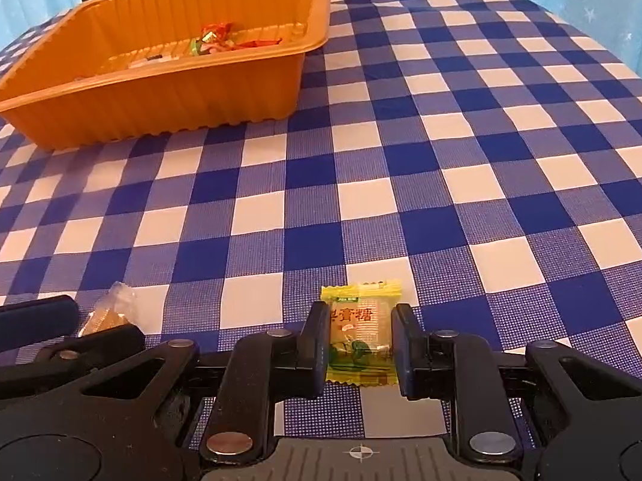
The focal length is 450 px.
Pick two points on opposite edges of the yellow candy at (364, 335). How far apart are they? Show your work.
True span: about 3.3 cm
Edges: (360, 284), (368, 386)
Apparent span = sqrt((368 - 360)^2 + (386 - 284)^2) = 102 px
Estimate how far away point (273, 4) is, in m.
0.394
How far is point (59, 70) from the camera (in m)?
0.332
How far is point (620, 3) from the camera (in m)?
0.689
